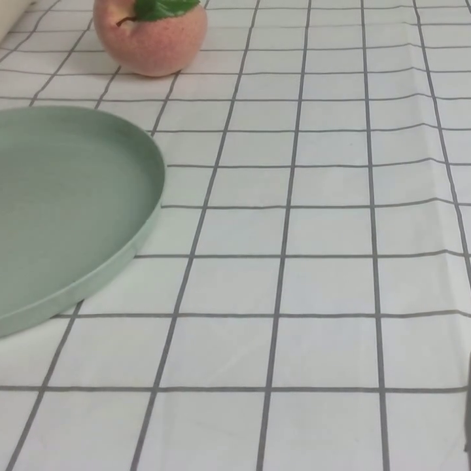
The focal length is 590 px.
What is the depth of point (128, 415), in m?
0.24
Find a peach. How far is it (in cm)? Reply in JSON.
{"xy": [152, 46], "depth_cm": 43.3}
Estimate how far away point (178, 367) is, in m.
0.26
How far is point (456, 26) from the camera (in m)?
0.52
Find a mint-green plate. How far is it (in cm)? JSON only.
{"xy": [27, 185], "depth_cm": 35.7}
